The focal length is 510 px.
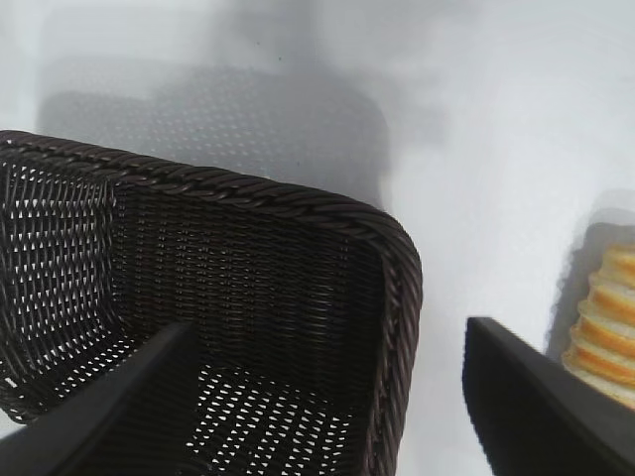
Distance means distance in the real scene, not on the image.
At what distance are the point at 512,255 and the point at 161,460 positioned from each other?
0.758ft

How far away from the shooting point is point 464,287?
0.295m

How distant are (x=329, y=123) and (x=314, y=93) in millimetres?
22

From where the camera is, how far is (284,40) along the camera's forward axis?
1.080 feet

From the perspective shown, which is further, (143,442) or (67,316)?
(67,316)

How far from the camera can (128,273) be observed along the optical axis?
397mm

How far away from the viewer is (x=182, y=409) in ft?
0.358

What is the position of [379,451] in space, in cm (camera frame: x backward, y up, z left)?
(-24.3, -10.7, -2.8)

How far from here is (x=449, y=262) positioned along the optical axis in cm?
29.7

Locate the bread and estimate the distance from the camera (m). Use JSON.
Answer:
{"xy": [606, 327], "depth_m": 0.239}

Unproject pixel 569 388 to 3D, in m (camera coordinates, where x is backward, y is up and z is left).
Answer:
(-0.086, -0.027, -0.042)

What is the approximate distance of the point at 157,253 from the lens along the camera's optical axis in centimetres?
38.6

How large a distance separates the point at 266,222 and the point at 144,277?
0.372 feet

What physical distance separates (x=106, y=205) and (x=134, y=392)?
1.114 feet

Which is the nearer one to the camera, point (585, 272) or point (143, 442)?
point (143, 442)

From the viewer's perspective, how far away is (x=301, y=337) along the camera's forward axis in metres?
0.350

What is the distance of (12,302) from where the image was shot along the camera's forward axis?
36.2 centimetres

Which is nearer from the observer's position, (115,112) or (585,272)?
(585,272)
